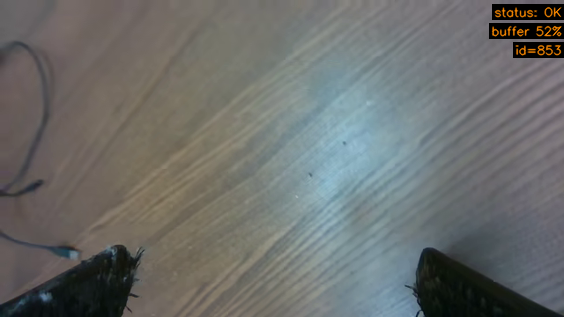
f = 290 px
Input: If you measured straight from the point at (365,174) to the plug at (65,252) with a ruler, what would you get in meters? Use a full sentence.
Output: The point at (365,174) and the plug at (65,252) are 0.468 meters apart.
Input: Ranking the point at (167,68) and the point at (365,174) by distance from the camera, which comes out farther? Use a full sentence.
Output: Of the point at (167,68) and the point at (365,174), the one with the larger depth is the point at (167,68).
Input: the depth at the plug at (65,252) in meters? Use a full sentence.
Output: The camera sees the plug at (65,252) at a depth of 0.444 meters.
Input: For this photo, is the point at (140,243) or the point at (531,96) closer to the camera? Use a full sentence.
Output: Looking at the point at (140,243) and the point at (531,96), the camera sits closer to the point at (531,96).
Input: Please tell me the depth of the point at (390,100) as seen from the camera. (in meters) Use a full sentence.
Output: The z-distance from the camera to the point at (390,100) is 0.291 meters.
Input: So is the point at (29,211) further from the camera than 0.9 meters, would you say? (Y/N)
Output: N
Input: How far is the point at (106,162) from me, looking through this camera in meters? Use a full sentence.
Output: Relative to the camera, the point at (106,162) sits at a depth of 0.427 meters.
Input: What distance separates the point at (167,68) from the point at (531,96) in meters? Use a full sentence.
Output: Measured point to point, the point at (167,68) and the point at (531,96) are 0.410 meters apart.
